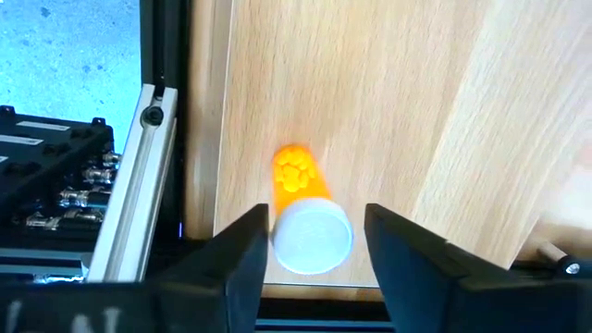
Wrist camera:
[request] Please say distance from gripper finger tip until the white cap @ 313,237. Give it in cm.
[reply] 1.3
